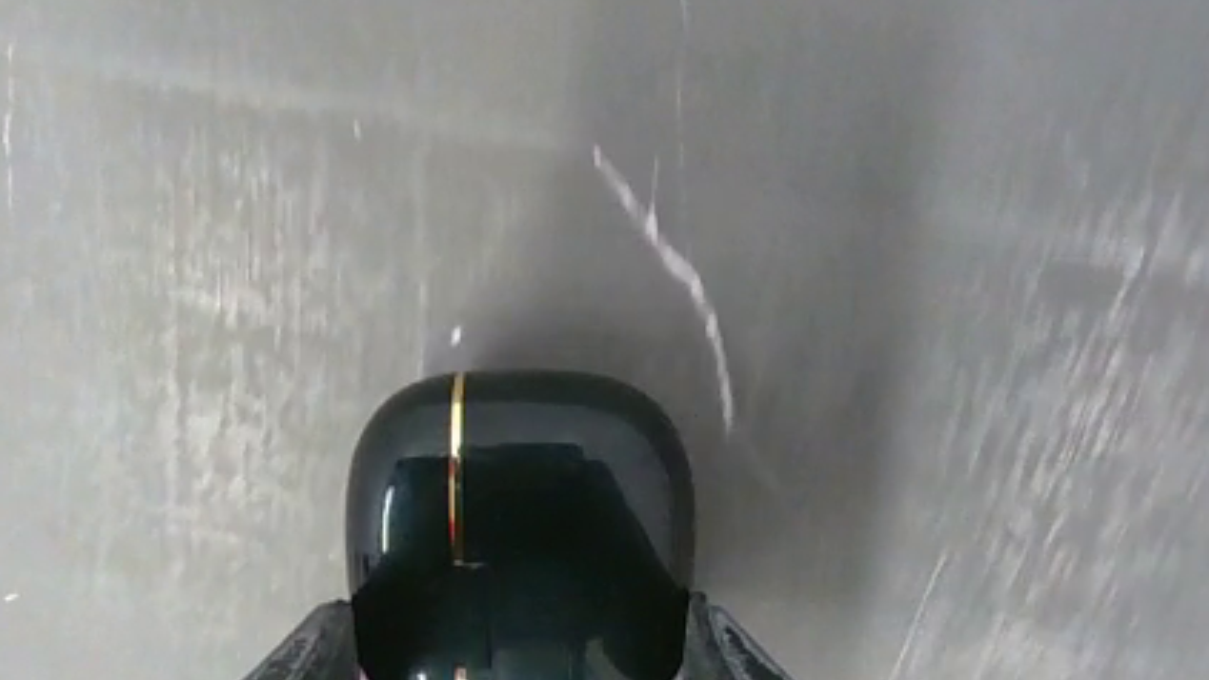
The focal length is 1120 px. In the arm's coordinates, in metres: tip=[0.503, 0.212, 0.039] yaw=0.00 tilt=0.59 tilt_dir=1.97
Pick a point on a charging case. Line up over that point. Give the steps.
Charging case: pixel (515, 555)
Going straight down, the gripper lands at: (529, 623)
Error right in the image ≈ 0.000 m
Error up in the image ≈ 0.012 m
Image right, in the arm's axes = (cos(yaw), sin(yaw)) = (cos(0.00), sin(0.00)) = (1.000, 0.000)
Image up, in the arm's axes = (-sin(yaw), cos(yaw)) = (0.000, 1.000)
Move = error right × image right + error up × image up = 0.000 × (1.000, 0.000) + 0.012 × (0.000, 1.000) = (0.000, 0.012) m
Goal = tip + move = (0.503, 0.212) + (0.000, 0.012) = (0.503, 0.224) m
Length of the move = √(0.000² + 0.012²) = 0.012 m
Lined up already (within 0.02 m)? 0.012 < 0.02, so yes
